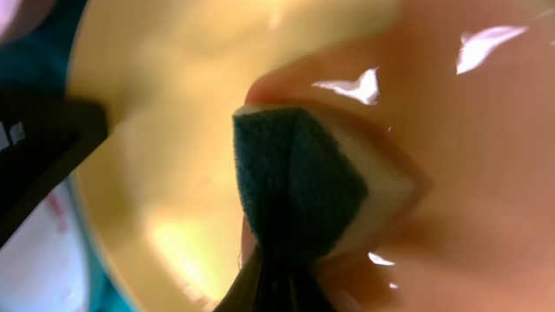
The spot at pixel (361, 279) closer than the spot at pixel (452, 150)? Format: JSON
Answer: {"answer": false}
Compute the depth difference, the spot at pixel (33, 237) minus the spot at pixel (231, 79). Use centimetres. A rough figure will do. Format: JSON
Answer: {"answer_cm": 6}
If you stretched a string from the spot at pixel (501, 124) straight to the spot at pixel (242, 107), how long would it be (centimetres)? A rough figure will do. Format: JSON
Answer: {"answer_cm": 8}
